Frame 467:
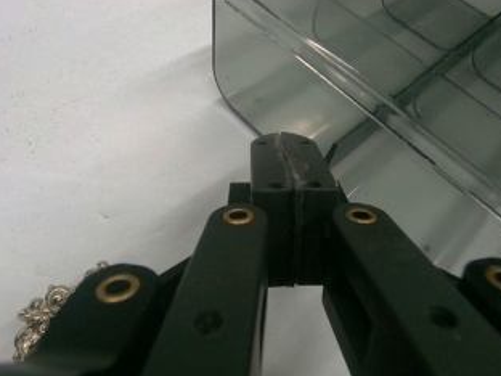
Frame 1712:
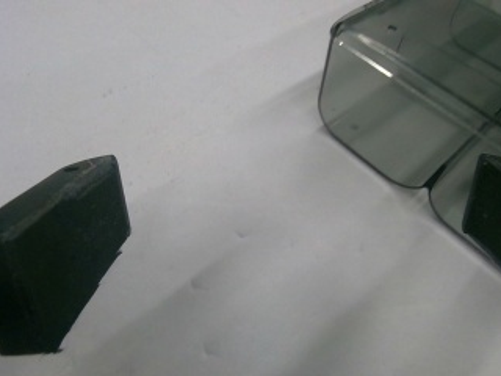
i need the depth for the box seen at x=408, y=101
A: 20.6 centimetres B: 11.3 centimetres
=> B: 11.3 centimetres
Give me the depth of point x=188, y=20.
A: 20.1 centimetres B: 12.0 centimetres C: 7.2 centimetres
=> A: 20.1 centimetres
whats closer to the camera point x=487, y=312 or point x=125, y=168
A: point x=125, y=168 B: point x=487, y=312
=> B: point x=487, y=312
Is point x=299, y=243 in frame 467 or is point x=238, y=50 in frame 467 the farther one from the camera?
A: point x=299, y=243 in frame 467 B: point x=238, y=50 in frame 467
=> B: point x=238, y=50 in frame 467
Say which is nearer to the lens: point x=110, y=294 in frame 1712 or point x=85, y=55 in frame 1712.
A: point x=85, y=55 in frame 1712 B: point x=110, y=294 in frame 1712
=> B: point x=110, y=294 in frame 1712
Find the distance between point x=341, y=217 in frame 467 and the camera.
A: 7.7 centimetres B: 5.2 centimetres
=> A: 7.7 centimetres
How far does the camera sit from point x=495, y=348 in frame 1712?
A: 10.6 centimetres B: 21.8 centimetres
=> A: 10.6 centimetres
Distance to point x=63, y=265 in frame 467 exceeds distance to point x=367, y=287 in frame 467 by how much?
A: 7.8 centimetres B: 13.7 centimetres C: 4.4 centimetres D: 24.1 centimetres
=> C: 4.4 centimetres
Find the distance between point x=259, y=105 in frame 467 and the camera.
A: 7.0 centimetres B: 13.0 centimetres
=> B: 13.0 centimetres
